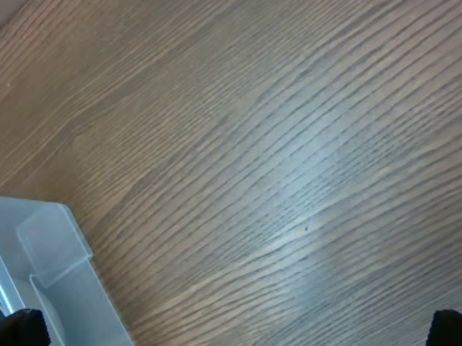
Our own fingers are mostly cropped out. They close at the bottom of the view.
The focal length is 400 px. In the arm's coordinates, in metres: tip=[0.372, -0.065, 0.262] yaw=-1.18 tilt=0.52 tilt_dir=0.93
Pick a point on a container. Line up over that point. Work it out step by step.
Container: at (3, 239)
Going straight down, the gripper lands at: (318, 229)
Gap right in the picture ≈ -0.249 m
Gap up in the picture ≈ -0.009 m
Picture right, in the arm's axes = (cos(yaw), sin(yaw)) = (cos(-1.18), sin(-1.18)) = (0.381, -0.925)
Picture up, in the arm's axes = (-sin(yaw), cos(yaw)) = (0.925, 0.381)
Move = gap right × picture right + gap up × picture up = -0.249 × (0.381, -0.925) + (-0.009) × (0.925, 0.381) = (-0.103, 0.227) m
Target = tip + move = (0.372, -0.065) + (-0.103, 0.227) = (0.269, 0.162) m
Length of the move = √((-0.103)² + 0.227²) = 0.249 m
Lined up before moving (within 0.02 m)? 0.249 ≥ 0.02, so no
